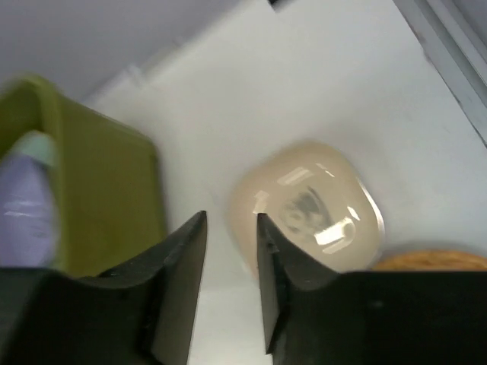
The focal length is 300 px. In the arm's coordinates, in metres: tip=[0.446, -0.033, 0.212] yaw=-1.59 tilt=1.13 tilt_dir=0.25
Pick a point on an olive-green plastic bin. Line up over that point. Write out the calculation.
Olive-green plastic bin: at (105, 186)
Spot straight below the gripper: (325, 231)
Error right in the picture ≈ -0.199 m
Error up in the picture ≈ 0.043 m
Picture right, in the arm's axes = (cos(yaw), sin(yaw)) = (cos(-1.59), sin(-1.59)) = (-0.019, -1.000)
Picture up, in the arm's axes = (-sin(yaw), cos(yaw)) = (1.000, -0.019)
Move = error right × picture right + error up × picture up = -0.199 × (-0.019, -1.000) + 0.043 × (1.000, -0.019) = (0.047, 0.198) m
Goal = tip + move = (0.446, -0.033) + (0.047, 0.198) = (0.493, 0.165) m
Length of the move = √(0.047² + 0.198²) = 0.204 m
Lined up before moving (within 0.02 m)? 0.204 ≥ 0.02, so no
